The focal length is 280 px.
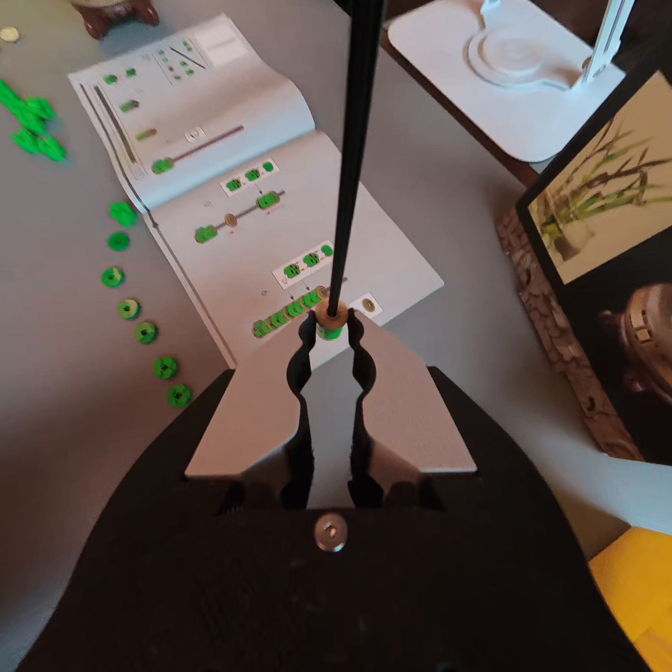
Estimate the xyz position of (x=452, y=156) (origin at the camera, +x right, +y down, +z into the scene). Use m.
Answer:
(0.108, -0.166, 0.261)

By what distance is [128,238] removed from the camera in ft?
0.774

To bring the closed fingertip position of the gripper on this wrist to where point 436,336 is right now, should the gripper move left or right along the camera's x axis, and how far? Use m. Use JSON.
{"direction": "right", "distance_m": 0.079}

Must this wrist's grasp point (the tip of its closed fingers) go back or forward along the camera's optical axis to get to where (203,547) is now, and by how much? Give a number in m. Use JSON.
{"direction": "back", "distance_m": 0.105}

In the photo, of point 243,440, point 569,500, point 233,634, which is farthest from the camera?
point 569,500

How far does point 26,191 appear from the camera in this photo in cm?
24.8

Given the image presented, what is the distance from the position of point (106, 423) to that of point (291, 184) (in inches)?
9.19

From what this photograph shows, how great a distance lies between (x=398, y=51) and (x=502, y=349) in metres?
0.324

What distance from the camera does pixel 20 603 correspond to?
169mm

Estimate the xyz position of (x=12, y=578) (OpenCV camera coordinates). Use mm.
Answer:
(-198, 148, 172)

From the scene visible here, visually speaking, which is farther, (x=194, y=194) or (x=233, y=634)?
(x=194, y=194)

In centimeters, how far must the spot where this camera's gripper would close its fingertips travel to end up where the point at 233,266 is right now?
11.9

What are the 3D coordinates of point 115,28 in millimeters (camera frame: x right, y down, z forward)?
(-238, -332, 305)

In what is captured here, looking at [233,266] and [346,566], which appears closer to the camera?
[346,566]

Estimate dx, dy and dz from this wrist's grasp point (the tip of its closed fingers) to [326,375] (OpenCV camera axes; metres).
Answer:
(-0.005, 0.042, 0.054)

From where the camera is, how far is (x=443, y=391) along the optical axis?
0.281 feet

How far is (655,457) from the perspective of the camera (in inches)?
6.35

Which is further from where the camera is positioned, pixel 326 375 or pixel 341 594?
pixel 326 375

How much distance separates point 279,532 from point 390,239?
227mm

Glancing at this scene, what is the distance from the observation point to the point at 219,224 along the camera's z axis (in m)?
0.237

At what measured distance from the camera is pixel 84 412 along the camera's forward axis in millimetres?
199

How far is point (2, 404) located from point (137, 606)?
0.853ft

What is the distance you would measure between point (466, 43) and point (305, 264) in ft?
0.997

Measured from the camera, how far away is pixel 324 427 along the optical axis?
0.198 metres

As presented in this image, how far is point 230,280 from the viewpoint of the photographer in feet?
0.740

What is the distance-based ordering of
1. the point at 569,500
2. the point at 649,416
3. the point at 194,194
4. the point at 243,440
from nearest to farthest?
1. the point at 243,440
2. the point at 649,416
3. the point at 569,500
4. the point at 194,194

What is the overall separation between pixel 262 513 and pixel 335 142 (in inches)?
11.92
